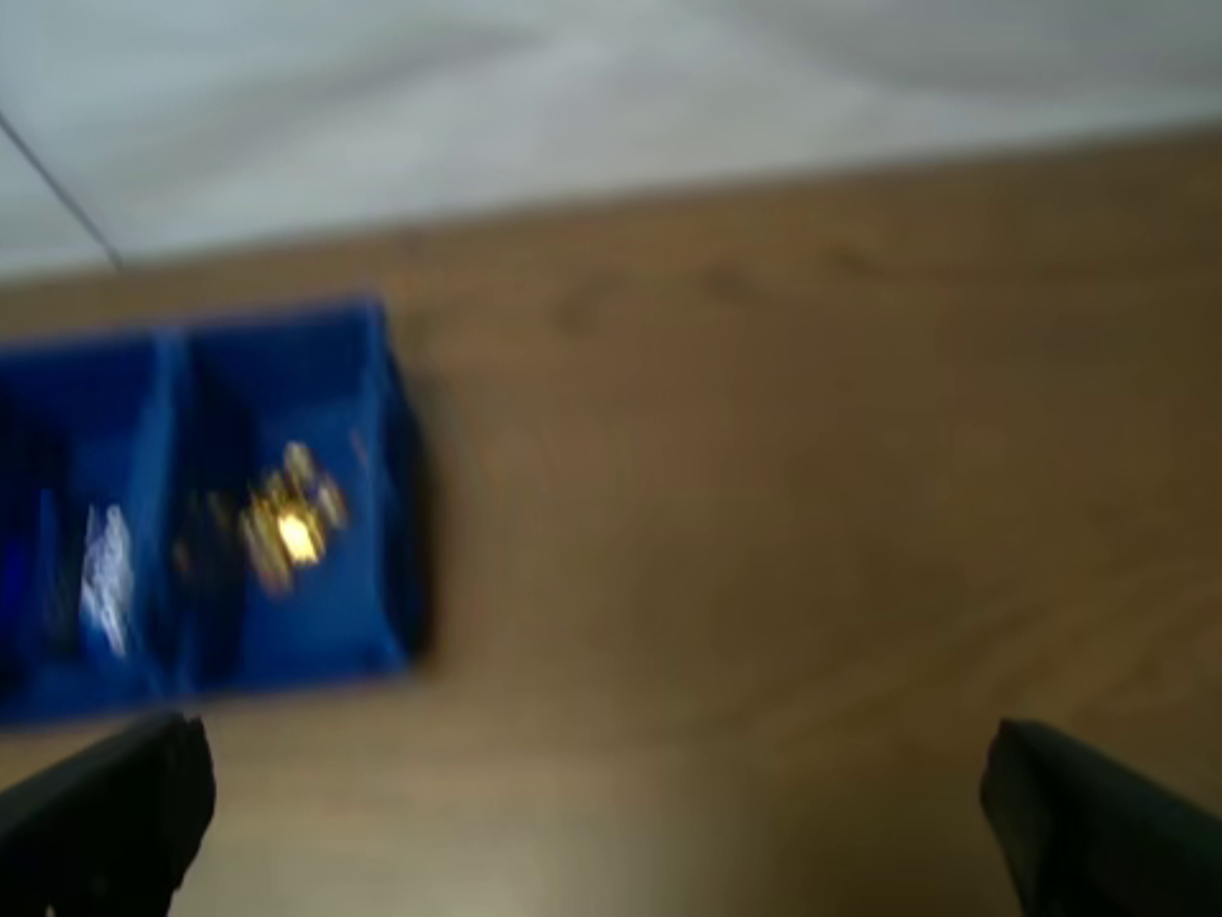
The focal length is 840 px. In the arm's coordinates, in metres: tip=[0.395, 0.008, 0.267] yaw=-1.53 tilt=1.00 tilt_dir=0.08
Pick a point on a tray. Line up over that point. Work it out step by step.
Tray: at (105, 689)
Where the gripper would land: (645, 870)
Offset right in the image: about -0.234 m
Offset up in the image: about 0.064 m
Image right, in the arm's axes = (cos(yaw), sin(yaw)) = (cos(-1.53), sin(-1.53)) = (0.041, -0.999)
Image up, in the arm's axes = (-sin(yaw), cos(yaw)) = (0.999, 0.041)
Move = offset right * image right + offset up * image up = -0.234 * (0.041, -0.999) + 0.064 * (0.999, 0.041) = (0.054, 0.236) m
New position = tip + move = (0.395, 0.008) + (0.054, 0.236) = (0.449, 0.244) m
Distance to move = sqrt(0.054^2 + 0.236^2) = 0.242 m
Already lined up (within 0.02 m)? 0.242 >= 0.02, so no
